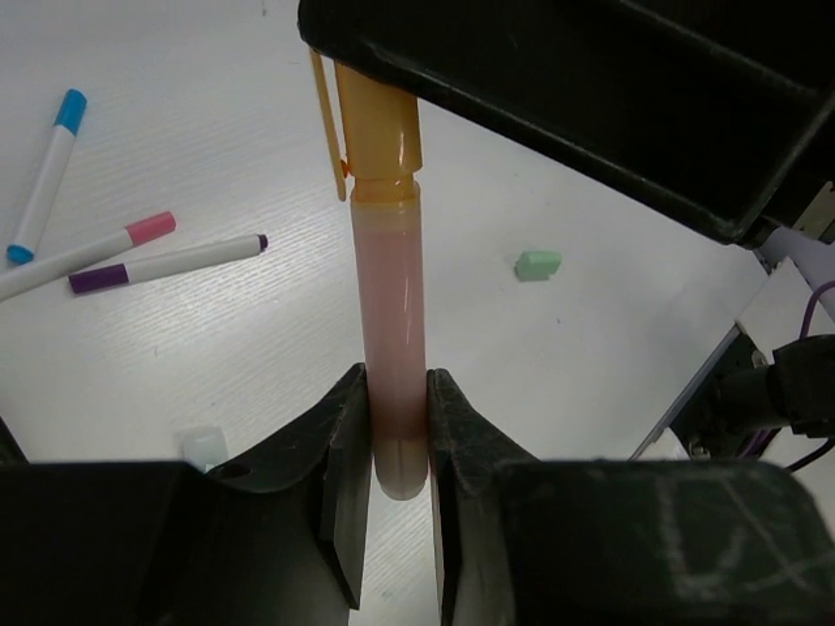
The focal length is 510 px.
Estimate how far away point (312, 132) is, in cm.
41.4
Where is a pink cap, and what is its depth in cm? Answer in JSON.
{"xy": [144, 231], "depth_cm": 32.3}
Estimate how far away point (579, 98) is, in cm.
8.2
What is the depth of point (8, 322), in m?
0.282
